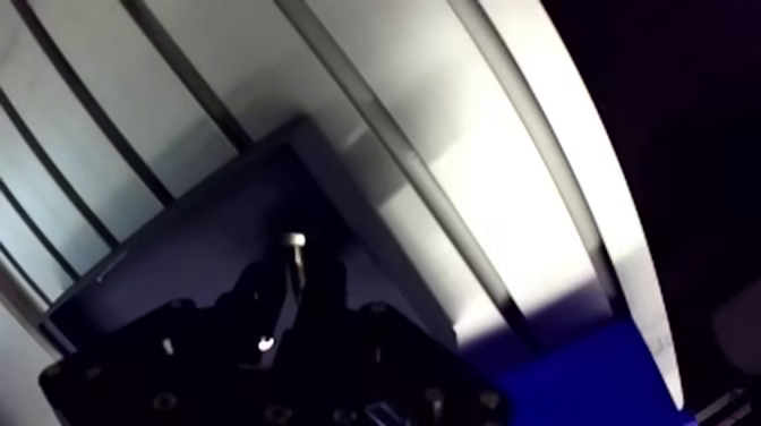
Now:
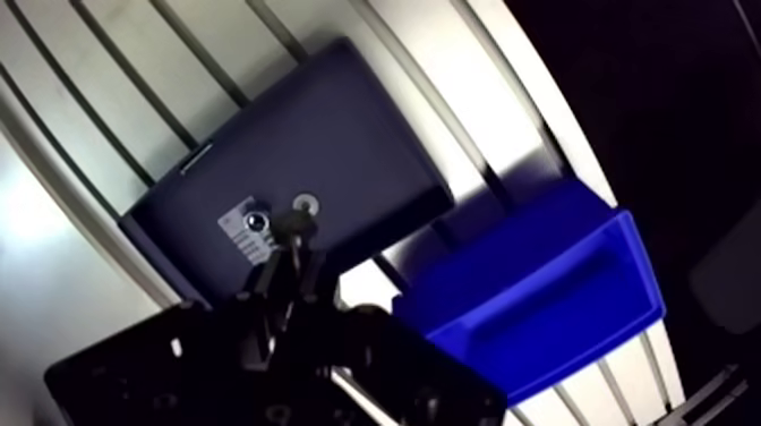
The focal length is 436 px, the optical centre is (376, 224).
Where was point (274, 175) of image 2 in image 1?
[212, 296]
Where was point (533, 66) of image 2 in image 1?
[601, 171]
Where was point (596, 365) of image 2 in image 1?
out of view
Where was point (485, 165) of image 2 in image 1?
[506, 297]
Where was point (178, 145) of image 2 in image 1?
[96, 239]
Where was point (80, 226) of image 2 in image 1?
[11, 306]
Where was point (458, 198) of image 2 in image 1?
[464, 340]
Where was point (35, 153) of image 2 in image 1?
out of view
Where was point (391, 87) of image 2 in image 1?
[376, 194]
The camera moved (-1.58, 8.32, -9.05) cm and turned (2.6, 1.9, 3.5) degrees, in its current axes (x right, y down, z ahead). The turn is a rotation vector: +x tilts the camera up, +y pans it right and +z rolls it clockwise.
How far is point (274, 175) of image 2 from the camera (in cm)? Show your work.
Match in image 1: (212, 296)
Lens distortion: too large to triangulate
Depth by eye ≈ 28.7 cm
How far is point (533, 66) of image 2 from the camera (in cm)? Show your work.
Match in image 1: (601, 171)
Lens distortion: too large to triangulate
Depth by eye ≈ 25.8 cm
